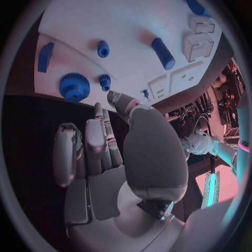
**Find the real distance, not the image one, between the blue gear located at x=75, y=86 and point x=134, y=75. (in cm) Return JSON.**
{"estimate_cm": 11.4}

**Along the optical axis, what's the offset from point x=86, y=86 to point x=180, y=75, in cm? Return JSON.**
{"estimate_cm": 2.9}

**Say the depth of point x=171, y=92. (in cm) Return JSON.**
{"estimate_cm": 23.2}

**Please report the distance between the lens and point x=83, y=77. (in cm) Return JSON.**
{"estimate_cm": 10.1}

**camera distance: point x=134, y=75 less than the blue gear located at x=75, y=86? Return JSON.**
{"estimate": false}

**Camera distance of point x=101, y=61, in cm? Return JSON.**
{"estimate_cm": 7.7}

